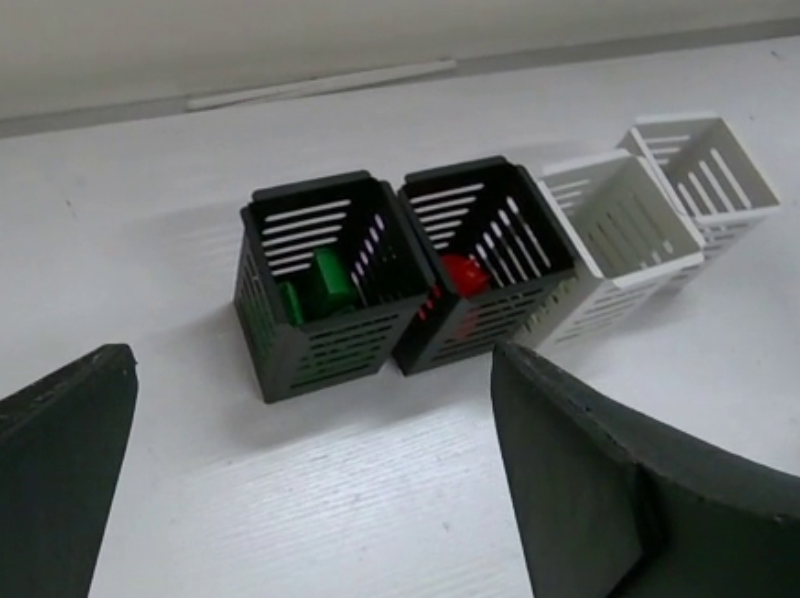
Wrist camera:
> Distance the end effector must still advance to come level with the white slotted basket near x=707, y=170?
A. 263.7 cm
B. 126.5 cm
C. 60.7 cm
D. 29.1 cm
D
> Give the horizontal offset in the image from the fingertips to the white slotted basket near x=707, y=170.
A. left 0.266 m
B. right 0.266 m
B
